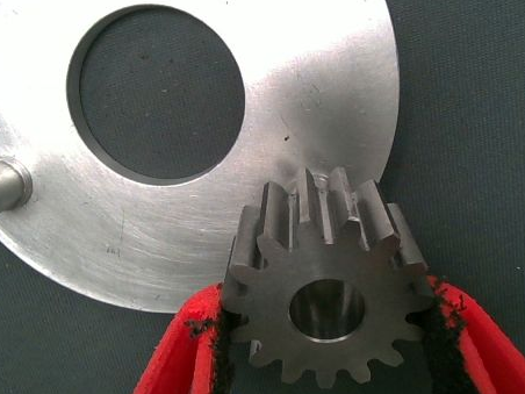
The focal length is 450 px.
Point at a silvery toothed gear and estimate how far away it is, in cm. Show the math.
Pixel: (326, 276)
Edges: (225, 306), (420, 252)
Size in the image = √((420 - 225)² + (306 - 252)²) = 202 px
Physical size ≈ 3.8 cm
Distance = focal length × physical size / size in the image = 450 × 3.8 / 202 = 8.5 cm
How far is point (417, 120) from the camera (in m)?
0.132
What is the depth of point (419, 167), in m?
0.137
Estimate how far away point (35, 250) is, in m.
0.142
